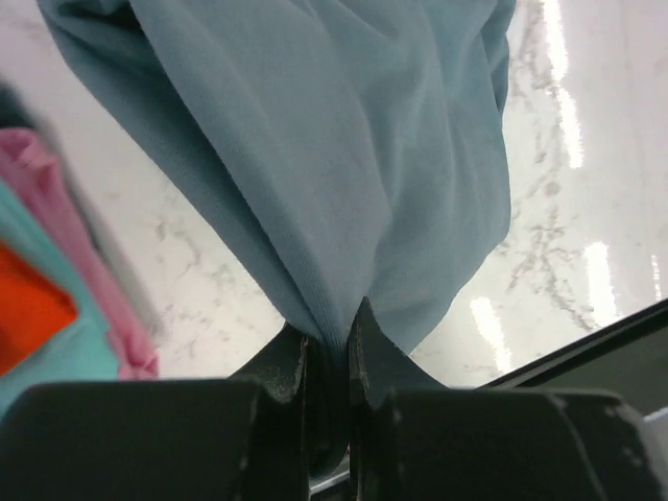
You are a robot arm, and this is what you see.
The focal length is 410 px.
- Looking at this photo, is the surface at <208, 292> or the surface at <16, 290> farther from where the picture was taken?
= surface at <208, 292>
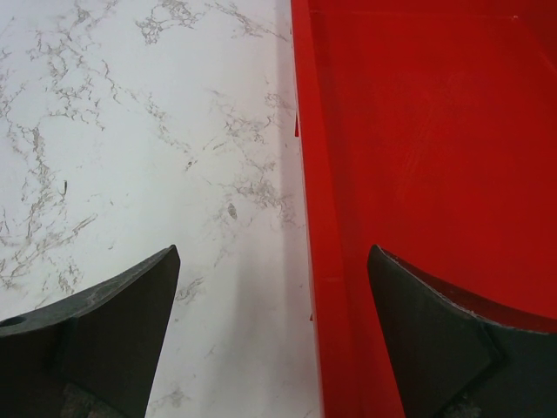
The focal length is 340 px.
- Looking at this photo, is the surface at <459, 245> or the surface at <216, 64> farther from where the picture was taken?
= surface at <216, 64>
